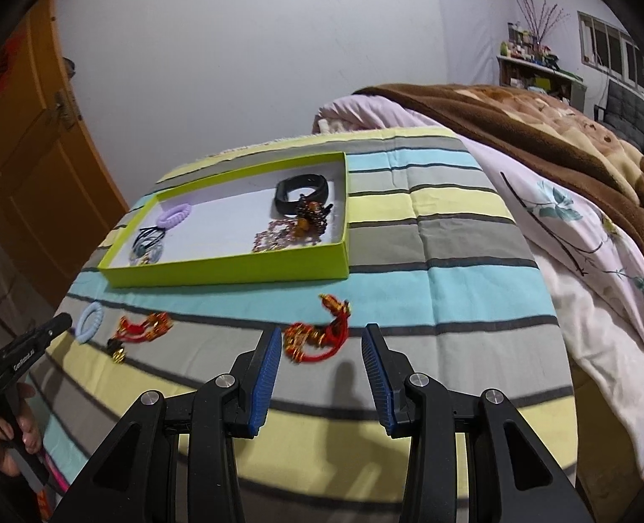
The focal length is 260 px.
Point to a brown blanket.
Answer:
(552, 131)

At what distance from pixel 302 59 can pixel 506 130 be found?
106.9cm

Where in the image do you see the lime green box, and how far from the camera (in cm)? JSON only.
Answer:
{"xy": [237, 272], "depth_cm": 18.7}

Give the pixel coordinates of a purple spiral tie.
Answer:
(174, 216)

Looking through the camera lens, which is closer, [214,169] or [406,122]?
[214,169]

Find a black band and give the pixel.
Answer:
(300,190)

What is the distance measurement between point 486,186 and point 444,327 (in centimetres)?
18.1

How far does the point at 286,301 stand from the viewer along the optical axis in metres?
0.181

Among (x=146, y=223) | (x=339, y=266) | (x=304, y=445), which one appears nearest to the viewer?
(x=304, y=445)

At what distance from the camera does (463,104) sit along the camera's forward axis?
18.11 inches

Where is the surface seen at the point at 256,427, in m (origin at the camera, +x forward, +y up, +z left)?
(0.066, -0.051, 0.020)

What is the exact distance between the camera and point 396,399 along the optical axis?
0.070 meters

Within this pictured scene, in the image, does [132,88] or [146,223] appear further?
[132,88]

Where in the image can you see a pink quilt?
(574, 245)

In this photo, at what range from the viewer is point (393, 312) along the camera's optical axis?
6.20 inches

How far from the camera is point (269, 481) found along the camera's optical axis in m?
0.097

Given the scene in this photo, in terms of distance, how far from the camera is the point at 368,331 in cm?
11.0

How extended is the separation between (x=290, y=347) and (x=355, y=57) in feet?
4.916

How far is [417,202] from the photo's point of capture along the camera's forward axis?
0.227 meters

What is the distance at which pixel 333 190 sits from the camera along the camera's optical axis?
26.7cm

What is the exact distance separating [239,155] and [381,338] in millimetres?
421

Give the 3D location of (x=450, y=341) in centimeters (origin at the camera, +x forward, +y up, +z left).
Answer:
(13.4, -4.7, -7.6)
